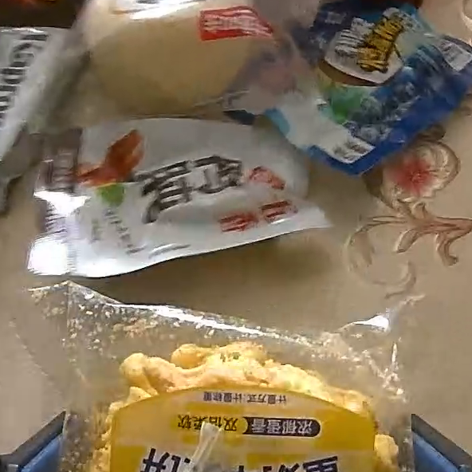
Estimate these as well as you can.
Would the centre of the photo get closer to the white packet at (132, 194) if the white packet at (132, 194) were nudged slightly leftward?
no
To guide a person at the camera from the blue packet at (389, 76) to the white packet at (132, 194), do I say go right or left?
left
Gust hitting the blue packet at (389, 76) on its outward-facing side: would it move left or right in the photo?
left
